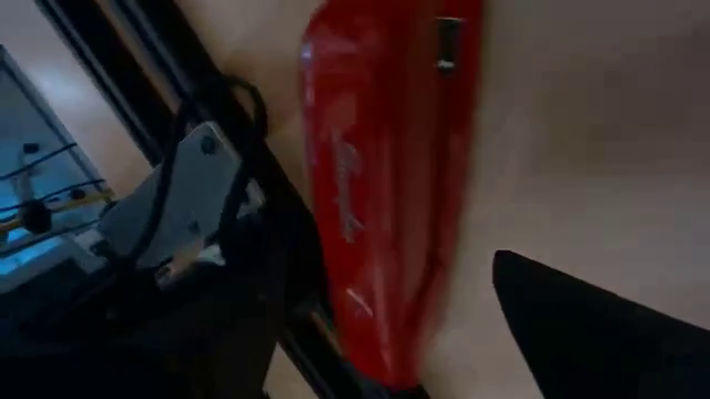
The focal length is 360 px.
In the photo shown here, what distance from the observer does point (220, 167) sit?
7.38 inches

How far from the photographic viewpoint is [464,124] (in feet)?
0.452

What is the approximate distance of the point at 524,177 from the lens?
5.57 inches

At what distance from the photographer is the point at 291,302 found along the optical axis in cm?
16.5

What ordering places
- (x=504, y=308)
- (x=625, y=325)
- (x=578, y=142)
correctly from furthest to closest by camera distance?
(x=578, y=142) → (x=504, y=308) → (x=625, y=325)

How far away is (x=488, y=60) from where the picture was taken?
12.9 centimetres

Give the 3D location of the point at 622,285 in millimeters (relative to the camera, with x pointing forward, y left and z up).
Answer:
(142, -106, -33)

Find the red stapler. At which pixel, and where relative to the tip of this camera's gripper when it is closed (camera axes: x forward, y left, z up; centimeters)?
(383, 188), offset (0.1, 0.2, 2.3)

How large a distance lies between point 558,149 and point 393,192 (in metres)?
0.067

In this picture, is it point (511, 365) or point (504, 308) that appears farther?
point (511, 365)

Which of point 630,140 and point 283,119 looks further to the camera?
point 283,119

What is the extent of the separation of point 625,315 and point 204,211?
0.185 m

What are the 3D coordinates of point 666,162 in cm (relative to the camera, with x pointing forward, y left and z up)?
(11.7, -10.2, 1.4)

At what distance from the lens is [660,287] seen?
136mm

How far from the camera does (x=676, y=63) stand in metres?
0.105

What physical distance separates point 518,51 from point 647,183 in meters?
0.064

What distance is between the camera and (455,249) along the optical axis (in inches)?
6.68

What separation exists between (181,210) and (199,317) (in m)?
0.153
